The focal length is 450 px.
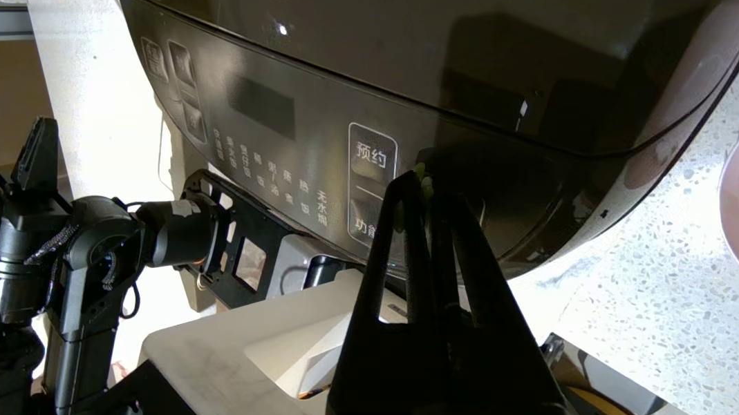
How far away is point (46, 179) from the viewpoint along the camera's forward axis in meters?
0.454

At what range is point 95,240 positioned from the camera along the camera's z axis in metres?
0.463

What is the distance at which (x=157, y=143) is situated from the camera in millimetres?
670

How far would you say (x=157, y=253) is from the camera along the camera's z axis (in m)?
0.521

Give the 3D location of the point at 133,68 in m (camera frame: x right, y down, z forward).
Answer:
(-0.341, -0.200, 0.648)

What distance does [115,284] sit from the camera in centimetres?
49.6

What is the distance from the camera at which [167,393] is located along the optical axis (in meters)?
0.257

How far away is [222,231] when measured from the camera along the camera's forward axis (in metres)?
0.577

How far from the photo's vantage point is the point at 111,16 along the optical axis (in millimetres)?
641

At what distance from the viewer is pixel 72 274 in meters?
0.464
